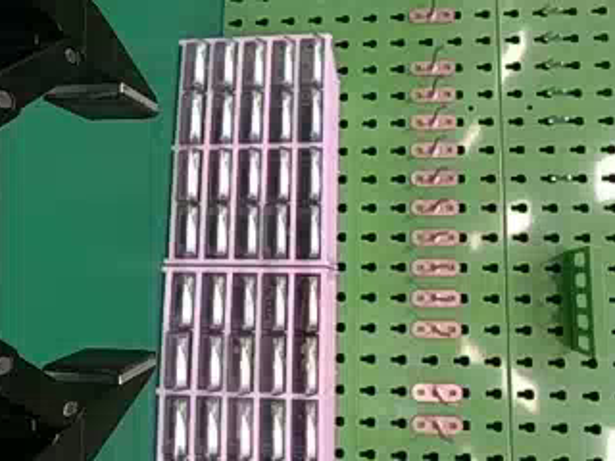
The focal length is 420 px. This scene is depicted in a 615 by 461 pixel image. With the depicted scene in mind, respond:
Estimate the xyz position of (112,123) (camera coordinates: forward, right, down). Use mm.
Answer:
(475, -213, -118)

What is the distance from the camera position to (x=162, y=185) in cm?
58.4

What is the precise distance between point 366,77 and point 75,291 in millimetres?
566

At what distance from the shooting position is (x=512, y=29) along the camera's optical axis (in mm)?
705

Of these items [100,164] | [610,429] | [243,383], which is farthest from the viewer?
[610,429]

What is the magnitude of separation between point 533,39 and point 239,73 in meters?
0.51

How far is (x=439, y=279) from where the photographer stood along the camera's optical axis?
2.203ft

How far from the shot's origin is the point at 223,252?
1.878 ft

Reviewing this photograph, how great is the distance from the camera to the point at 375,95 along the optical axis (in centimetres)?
73.3

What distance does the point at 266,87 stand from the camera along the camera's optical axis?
59.6 centimetres

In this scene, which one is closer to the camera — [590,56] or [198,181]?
[198,181]

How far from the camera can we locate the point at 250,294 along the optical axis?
21.89 inches

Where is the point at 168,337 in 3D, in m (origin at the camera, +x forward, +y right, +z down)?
(0.566, -0.184, 0.142)

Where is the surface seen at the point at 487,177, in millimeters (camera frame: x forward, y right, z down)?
(685, 307, -91)

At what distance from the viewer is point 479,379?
2.105ft

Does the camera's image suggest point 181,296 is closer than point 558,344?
Yes

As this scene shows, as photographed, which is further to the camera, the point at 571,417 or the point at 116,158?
the point at 571,417

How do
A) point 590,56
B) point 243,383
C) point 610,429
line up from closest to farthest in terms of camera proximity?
point 243,383, point 610,429, point 590,56

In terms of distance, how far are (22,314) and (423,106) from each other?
2.070ft

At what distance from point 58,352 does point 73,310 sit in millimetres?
40

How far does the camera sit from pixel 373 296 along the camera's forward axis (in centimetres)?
70.4

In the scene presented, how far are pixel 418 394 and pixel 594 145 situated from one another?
0.51 m

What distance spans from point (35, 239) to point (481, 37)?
0.73 meters
